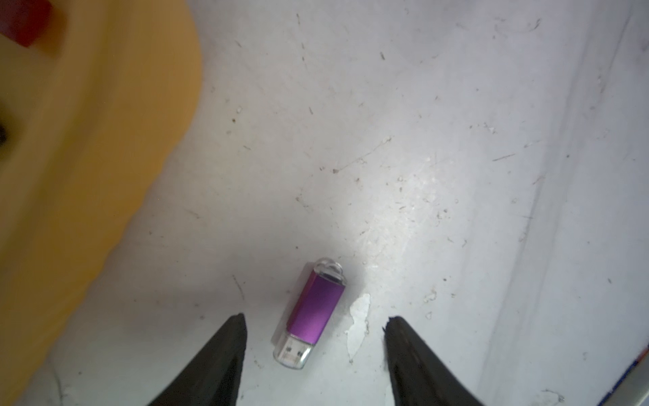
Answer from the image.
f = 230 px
Input: How far forward, along the gripper's axis, is the purple usb flash drive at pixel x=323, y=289 from the tips of the jaws?
Output: 1.5 centimeters
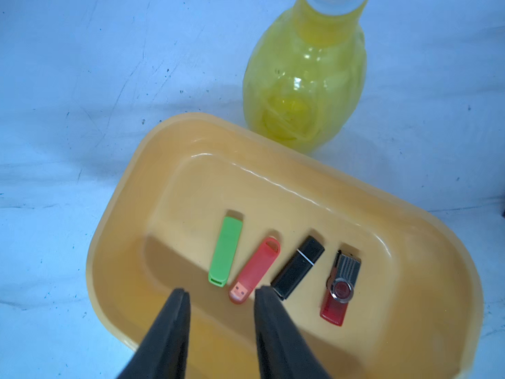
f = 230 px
Input: How far forward, along the gripper's axis, is the green usb flash drive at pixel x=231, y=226 from the tips of the jaws?
A) 11.1 centimeters
B) 5.2 centimeters
Output: A
